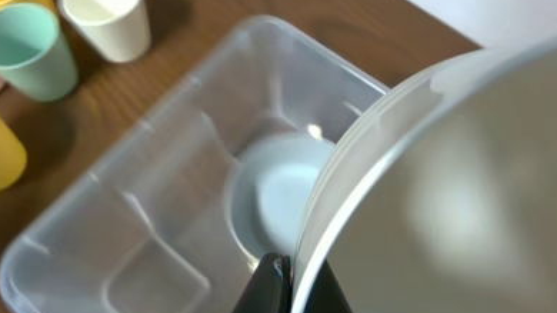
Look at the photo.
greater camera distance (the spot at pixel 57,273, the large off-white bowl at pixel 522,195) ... the spot at pixel 57,273
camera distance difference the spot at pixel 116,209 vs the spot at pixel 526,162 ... 23 cm
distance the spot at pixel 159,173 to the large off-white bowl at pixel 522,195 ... 30 cm
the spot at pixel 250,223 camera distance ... 43 cm
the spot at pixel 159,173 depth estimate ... 38 cm
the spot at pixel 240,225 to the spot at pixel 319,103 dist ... 13 cm
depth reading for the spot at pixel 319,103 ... 41 cm
